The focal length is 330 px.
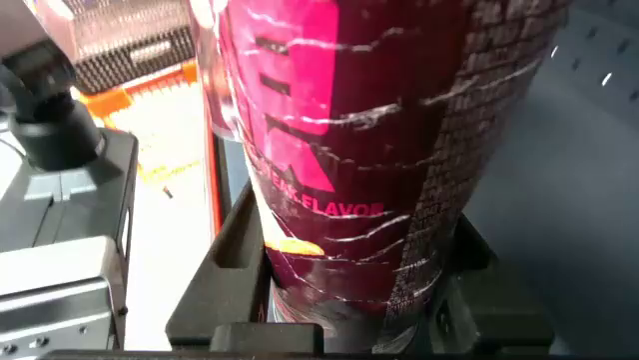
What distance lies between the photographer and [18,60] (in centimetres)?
32.5

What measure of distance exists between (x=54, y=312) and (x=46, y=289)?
0.84 inches

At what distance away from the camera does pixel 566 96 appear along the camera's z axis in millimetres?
273

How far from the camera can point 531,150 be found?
0.236 m

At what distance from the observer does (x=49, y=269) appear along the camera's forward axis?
0.299 meters

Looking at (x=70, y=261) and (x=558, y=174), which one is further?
(x=70, y=261)

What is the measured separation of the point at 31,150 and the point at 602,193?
550 millimetres

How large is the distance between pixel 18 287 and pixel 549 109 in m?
0.475

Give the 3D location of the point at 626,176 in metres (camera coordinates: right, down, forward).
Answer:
(0.200, -0.002, 0.210)

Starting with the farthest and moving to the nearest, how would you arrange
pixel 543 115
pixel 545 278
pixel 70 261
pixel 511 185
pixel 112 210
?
pixel 112 210, pixel 70 261, pixel 543 115, pixel 511 185, pixel 545 278

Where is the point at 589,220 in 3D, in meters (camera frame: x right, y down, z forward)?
(0.162, 0.024, 0.193)

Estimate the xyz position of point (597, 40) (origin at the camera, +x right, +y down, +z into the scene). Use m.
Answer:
(0.217, -0.108, 0.251)

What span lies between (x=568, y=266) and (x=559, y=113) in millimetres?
143

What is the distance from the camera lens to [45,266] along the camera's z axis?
0.992ft

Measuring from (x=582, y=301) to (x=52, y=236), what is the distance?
0.467m

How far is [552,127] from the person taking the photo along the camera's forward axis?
0.250 m

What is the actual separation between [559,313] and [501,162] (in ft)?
0.348

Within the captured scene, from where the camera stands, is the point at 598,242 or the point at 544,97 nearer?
the point at 598,242

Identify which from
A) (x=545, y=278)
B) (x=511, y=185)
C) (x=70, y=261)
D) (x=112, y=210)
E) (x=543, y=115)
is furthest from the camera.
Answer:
(x=112, y=210)

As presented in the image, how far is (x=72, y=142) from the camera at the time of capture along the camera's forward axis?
398mm

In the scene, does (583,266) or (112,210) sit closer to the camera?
(583,266)

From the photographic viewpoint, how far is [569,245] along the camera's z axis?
185 millimetres

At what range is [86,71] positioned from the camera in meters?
0.559
